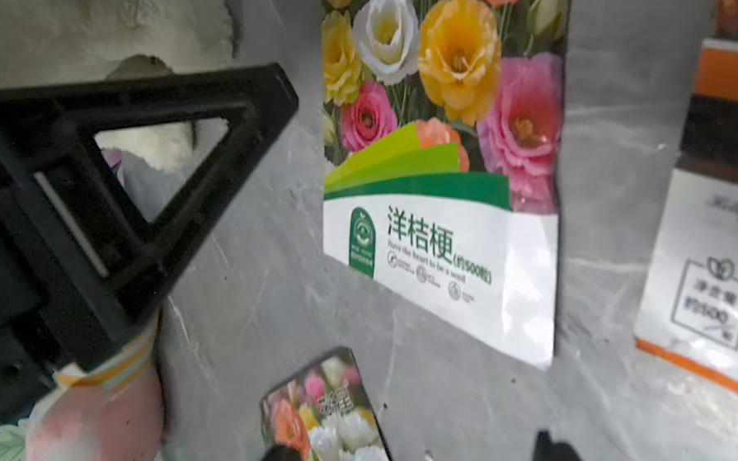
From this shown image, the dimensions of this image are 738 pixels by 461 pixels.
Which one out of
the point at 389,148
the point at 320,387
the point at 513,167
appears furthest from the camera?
the point at 320,387

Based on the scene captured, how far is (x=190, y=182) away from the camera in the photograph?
159 mm

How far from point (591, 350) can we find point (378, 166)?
93 mm

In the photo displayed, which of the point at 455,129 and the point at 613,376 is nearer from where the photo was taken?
the point at 613,376

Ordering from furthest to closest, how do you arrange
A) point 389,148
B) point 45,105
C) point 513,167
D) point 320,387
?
point 320,387
point 389,148
point 513,167
point 45,105

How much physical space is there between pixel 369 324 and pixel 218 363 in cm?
17.6

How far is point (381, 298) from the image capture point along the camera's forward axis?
0.222 m

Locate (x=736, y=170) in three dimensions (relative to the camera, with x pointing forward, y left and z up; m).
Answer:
(0.116, -0.080, 0.013)

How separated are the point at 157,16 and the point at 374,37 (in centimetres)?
12.6

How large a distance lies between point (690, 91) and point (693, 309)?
0.048 m

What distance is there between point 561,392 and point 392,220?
0.255 feet

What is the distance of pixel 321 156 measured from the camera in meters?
0.234

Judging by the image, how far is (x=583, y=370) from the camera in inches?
6.22

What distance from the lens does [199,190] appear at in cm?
15.6

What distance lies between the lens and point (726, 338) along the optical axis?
0.414ft

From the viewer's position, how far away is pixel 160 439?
48.7 cm

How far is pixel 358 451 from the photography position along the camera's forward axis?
25.5 cm

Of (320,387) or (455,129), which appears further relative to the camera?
(320,387)

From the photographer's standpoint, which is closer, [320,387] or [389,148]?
[389,148]

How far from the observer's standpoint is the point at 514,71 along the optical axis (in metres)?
0.149

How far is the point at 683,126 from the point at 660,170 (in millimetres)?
11

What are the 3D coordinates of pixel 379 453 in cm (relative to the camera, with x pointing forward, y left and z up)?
(24.4, -0.5, -8.5)

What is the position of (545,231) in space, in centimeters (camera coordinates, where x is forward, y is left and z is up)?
(15.6, -5.0, 0.1)
